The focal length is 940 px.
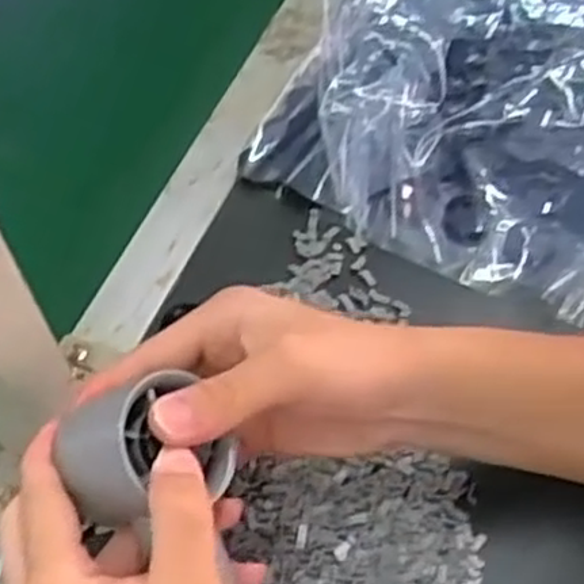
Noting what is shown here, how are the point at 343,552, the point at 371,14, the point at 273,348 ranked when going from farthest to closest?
the point at 371,14, the point at 343,552, the point at 273,348

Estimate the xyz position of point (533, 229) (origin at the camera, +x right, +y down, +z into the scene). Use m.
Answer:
(0.146, -0.037, 0.569)

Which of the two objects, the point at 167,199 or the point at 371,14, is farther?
the point at 371,14

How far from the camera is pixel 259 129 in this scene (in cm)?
60.7

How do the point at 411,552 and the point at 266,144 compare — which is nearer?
the point at 411,552

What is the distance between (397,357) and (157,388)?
0.345ft

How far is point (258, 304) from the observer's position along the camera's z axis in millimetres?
408

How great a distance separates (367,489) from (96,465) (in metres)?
0.154

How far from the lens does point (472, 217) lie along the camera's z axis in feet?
1.891

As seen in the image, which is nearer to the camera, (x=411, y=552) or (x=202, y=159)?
(x=411, y=552)

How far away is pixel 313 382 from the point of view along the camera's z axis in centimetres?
38.2

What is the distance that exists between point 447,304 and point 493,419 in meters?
0.133

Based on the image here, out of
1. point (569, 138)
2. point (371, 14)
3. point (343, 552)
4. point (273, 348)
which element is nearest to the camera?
point (273, 348)

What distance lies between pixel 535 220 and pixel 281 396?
0.854ft

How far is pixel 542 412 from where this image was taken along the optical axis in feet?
1.383

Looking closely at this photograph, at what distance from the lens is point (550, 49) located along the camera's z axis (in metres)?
0.645

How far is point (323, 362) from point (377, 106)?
270 mm

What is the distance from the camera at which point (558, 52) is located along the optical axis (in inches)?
25.31

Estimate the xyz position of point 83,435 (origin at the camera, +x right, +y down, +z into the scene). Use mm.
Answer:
(-89, 61, 395)

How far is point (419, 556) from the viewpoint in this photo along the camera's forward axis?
456mm

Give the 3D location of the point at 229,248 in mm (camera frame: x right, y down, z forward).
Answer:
(-36, -25, 547)

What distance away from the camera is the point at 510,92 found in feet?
2.032

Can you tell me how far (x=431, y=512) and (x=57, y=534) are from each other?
0.658 ft
